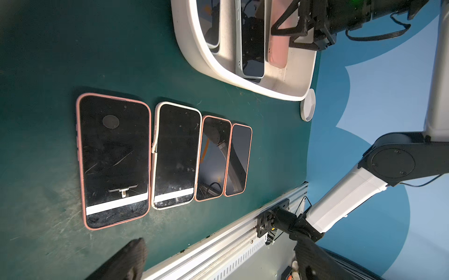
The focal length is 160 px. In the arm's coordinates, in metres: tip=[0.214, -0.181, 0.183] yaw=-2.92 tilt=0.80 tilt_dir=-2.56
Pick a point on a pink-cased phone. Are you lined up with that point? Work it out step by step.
Pink-cased phone: at (83, 95)
Where the gripper would land if lowered straight down: (137, 169)
Offset right in the image ≈ -0.043 m
Offset up in the image ≈ 0.087 m
Image right, in the arm's axes = (cos(yaw), sin(yaw)) = (cos(-2.92), sin(-2.92)) = (-0.976, -0.220)
Image up, in the arm's axes = (-sin(yaw), cos(yaw)) = (0.220, -0.976)
Move = offset right × image right + offset up × image up = -0.043 × (-0.976, -0.220) + 0.087 × (0.220, -0.976) = (0.061, -0.075) m
New position = tip + move = (0.214, -0.181) + (0.061, -0.075) = (0.275, -0.256) m
Distance to move = √(0.061² + (-0.075)²) = 0.097 m
Lined up (within 0.02 m)? 0.097 ≥ 0.02, so no
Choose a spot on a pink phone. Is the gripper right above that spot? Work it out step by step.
Pink phone: at (240, 131)
Where the gripper would land if lowered straight down: (137, 169)
Offset right in the image ≈ 0.213 m
Offset up in the image ≈ 0.029 m
Image right, in the arm's axes = (cos(yaw), sin(yaw)) = (cos(-2.92), sin(-2.92)) = (-0.976, -0.220)
Image up, in the arm's axes = (-sin(yaw), cos(yaw)) = (0.220, -0.976)
Move = offset right × image right + offset up × image up = 0.213 × (-0.976, -0.220) + 0.029 × (0.220, -0.976) = (-0.202, -0.075) m
New position = tip + move = (0.214, -0.181) + (-0.202, -0.075) = (0.012, -0.256) m
Distance to move = √((-0.202)² + (-0.075)²) = 0.215 m
Lined up (within 0.02 m)? 0.215 ≥ 0.02, so no
